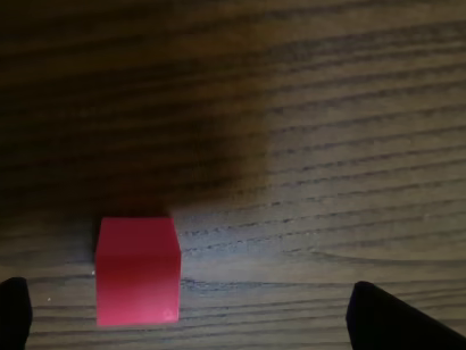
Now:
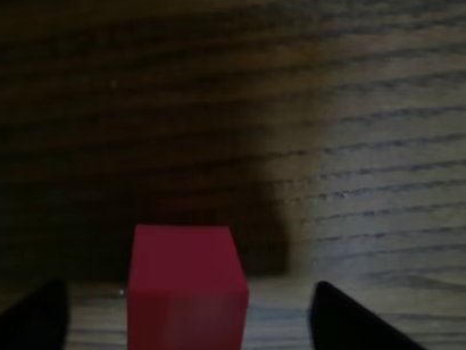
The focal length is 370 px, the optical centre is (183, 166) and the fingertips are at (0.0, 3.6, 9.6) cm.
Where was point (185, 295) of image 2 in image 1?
[137, 256]
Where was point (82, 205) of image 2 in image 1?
[62, 204]
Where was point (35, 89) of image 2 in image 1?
[27, 119]
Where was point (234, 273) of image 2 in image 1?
[173, 243]
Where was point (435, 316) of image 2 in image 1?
[338, 284]
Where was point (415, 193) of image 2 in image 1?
[307, 188]
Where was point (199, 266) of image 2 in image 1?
[148, 240]
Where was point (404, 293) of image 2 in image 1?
[310, 266]
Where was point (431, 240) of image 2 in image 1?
[325, 223]
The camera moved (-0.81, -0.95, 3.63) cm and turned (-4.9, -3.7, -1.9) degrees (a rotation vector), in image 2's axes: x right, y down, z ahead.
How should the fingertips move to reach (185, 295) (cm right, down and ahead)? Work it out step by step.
Match in image 1: (137, 256)
Lens distortion: small
Without the rotation = (137, 256) rotated by (4.9, 3.7, 1.9) degrees = (159, 222)
Disparity in y = 222 - 295 = -73 px
Pixels from centre = 222 - 166 = 56 px
Depth = (focal length × move down - pixels from centre × move ahead) / disparity = (370 × (-0.95) - 56 × 3.63) / (-73) = (-351.5 - 203.28) / (-73) = -554.78 / (-73) = 7.6 cm
Right of the camera = (x - centre x) × depth / focal length = (185 - 183) × 7.6 / 370 = 0.0 cm
Down from the camera = (y - centre y) × depth / focal length = (295 - 166) × 7.6 / 370 = 2.6 cm
From the fingertips = (right, down, depth) - fingertips = (0.0, 2.6, 7.6) - (0.0, 3.6, 9.6) = (0.0, -1.0, -2.0) cm
If I closed now, would that point be between the fingertips? maybe
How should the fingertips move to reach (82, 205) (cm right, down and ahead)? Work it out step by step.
Match in image 1: (62, 204)
Lens distortion: small
Without the rotation = (62, 204) rotated by (4.9, 3.7, 1.9) degrees = (88, 168)
Disparity in y = 168 - 205 = -37 px
Pixels from centre = 168 - 166 = 2 px
Depth = (focal length × move down - pixels from centre × move ahead) / disparity = (370 × (-0.95) - 2 × 3.63) / (-37) = (-351.5 - 7.26) / (-37) = -358.76 / (-37) = 9.7 cm
Right of the camera = (x - centre x) × depth / focal length = (82 - 183) × 9.7 / 370 = -2.6 cm
Down from the camera = (y - centre y) × depth / focal length = (205 - 166) × 9.7 / 370 = 1.0 cm
From the fingertips = (right, down, depth) - fingertips = (-2.6, 1.0, 9.7) - (0.0, 3.6, 9.6) = (-2.6, -2.6, 0.1) cm
If I closed now, would that point be between the fingertips? no
